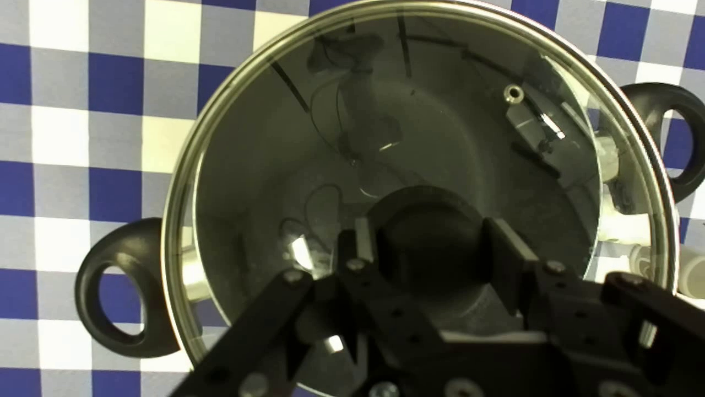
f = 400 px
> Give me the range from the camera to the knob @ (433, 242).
0.152 m
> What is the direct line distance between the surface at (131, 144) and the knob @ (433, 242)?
0.272 m
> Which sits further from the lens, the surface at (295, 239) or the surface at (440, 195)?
the surface at (295, 239)
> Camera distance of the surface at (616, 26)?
0.340 m
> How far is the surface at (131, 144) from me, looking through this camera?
0.320 m
